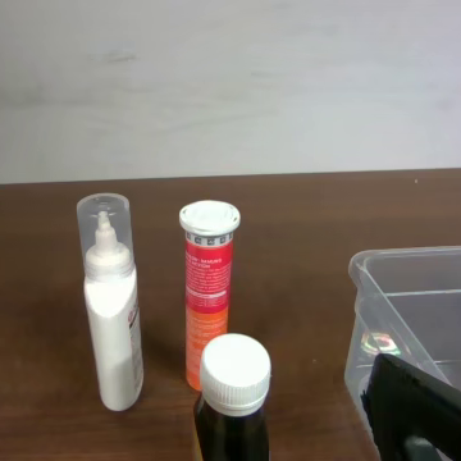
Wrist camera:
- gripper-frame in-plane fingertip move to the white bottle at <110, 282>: 3 cm to the left / 6 cm down.
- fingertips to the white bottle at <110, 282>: 15 cm.
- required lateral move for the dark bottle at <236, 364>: Right.
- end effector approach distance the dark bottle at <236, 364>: 6 cm.
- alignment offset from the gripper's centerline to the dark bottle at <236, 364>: 3 cm to the right / 6 cm down.
